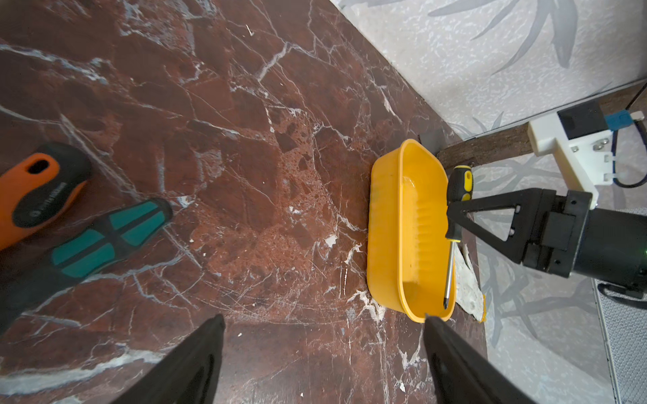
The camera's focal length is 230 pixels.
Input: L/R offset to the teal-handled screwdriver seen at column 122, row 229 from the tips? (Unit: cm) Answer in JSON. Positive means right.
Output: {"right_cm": -12.8}
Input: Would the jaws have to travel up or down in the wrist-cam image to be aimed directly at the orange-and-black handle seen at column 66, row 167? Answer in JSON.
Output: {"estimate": "up"}
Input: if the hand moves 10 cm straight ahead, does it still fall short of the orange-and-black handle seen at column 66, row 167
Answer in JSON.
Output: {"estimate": false}
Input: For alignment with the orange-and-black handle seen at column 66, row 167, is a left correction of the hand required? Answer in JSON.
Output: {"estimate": true}
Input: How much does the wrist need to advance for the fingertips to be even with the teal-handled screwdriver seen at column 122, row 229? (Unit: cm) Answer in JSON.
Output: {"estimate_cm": 5.9}
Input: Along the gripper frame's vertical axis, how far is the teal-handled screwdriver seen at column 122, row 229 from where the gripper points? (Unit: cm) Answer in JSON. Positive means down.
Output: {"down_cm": -0.7}
